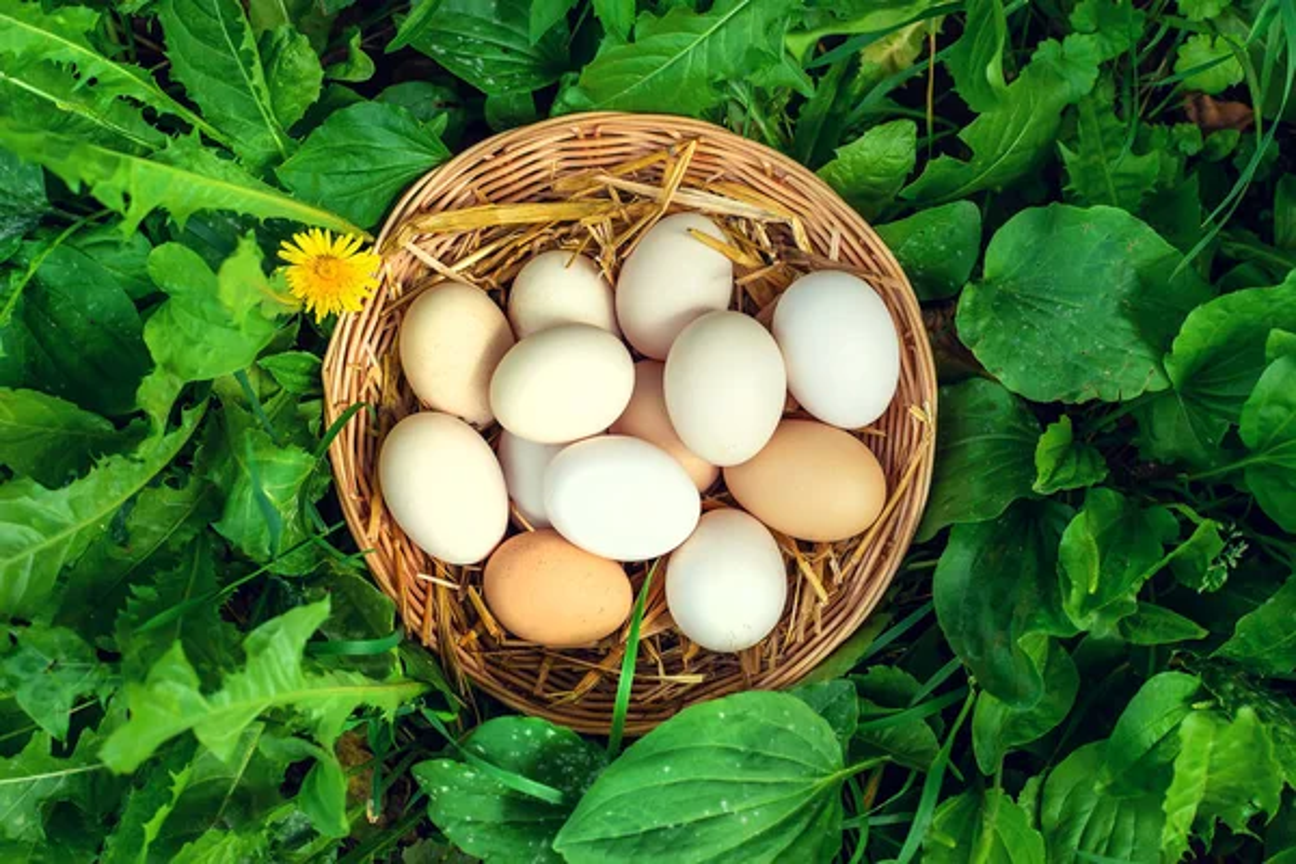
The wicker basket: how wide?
About 23.5 centimeters.
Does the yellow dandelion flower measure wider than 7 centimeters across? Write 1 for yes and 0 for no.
0
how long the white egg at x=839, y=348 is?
It measures roughly 6.0 centimeters.
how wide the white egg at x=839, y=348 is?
It's about 4.3 centimeters across.
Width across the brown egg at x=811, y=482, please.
Probably around 4.4 centimeters.
